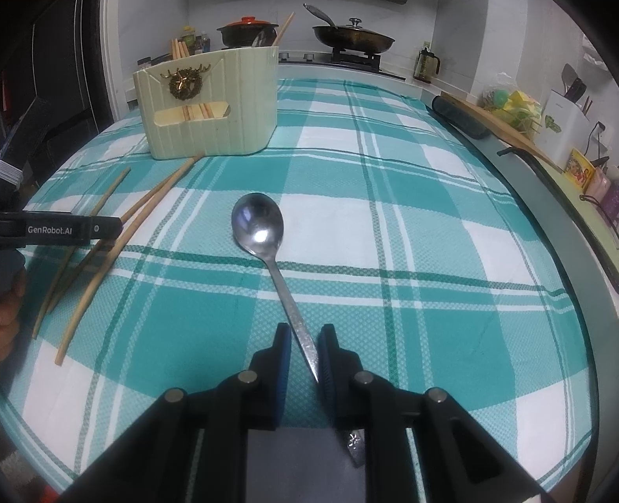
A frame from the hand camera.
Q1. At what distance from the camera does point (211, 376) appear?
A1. approximately 0.10 m

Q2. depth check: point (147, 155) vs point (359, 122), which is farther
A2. point (359, 122)

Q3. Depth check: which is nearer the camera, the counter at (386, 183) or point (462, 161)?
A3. the counter at (386, 183)

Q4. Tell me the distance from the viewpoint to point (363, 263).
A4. approximately 0.16 m

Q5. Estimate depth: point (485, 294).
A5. approximately 0.15 m

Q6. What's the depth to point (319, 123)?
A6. approximately 0.34 m

